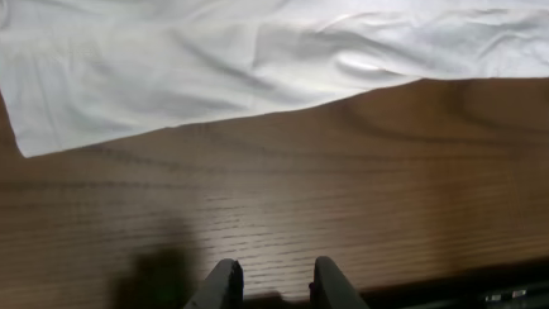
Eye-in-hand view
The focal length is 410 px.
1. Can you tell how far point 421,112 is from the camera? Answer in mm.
322
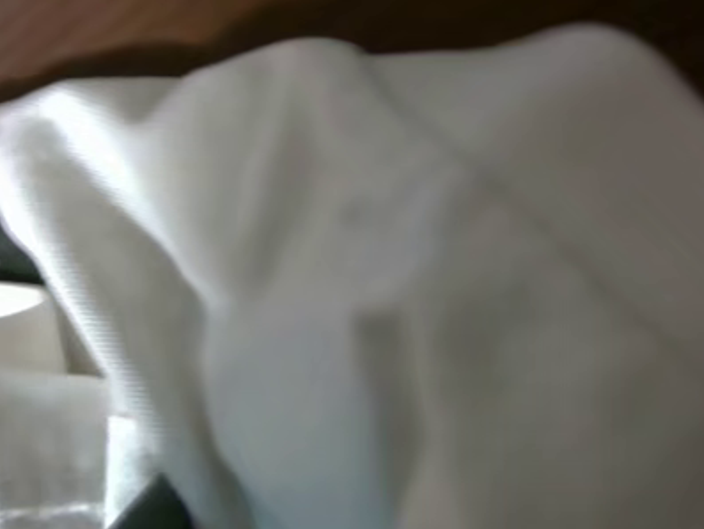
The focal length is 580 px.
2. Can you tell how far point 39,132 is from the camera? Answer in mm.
91
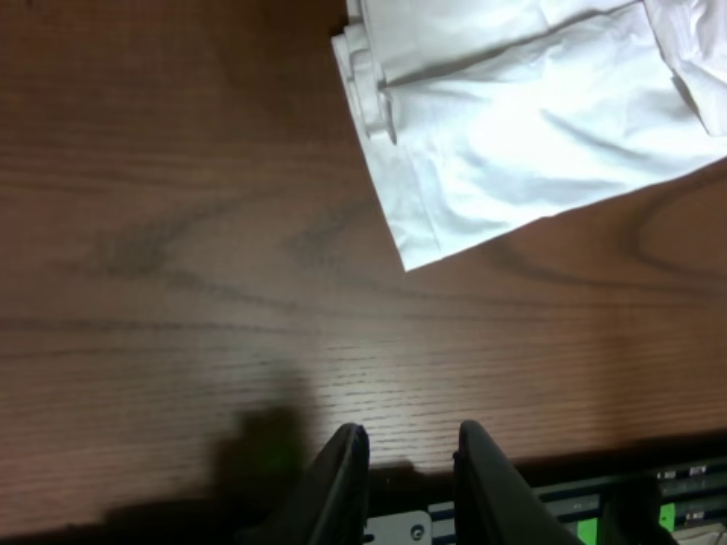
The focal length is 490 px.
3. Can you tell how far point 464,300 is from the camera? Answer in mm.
308
